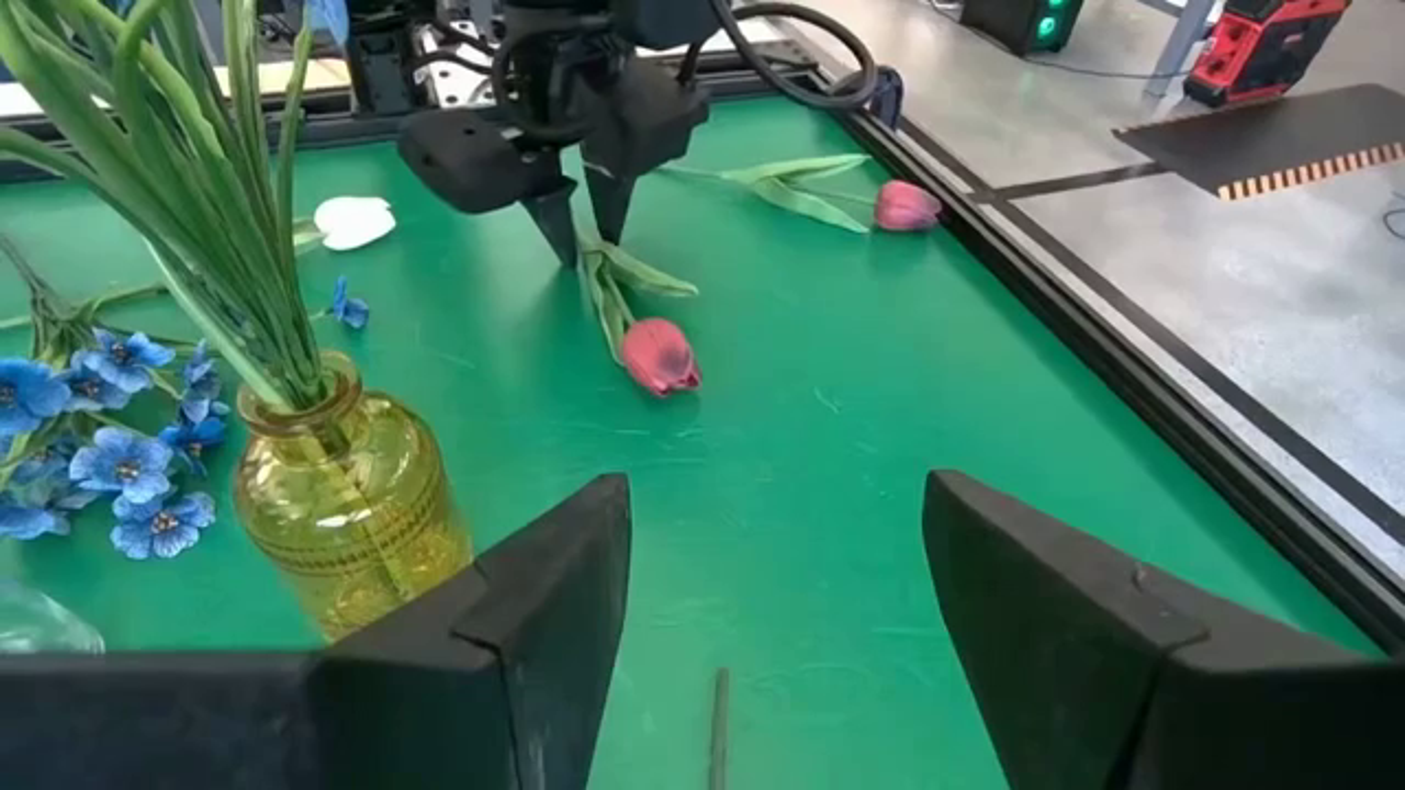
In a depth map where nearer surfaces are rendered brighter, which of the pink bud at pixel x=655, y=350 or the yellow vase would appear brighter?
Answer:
the yellow vase
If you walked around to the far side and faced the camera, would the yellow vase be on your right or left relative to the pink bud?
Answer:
right
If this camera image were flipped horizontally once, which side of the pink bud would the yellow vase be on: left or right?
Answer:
right
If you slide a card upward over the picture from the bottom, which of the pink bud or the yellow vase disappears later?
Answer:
the pink bud
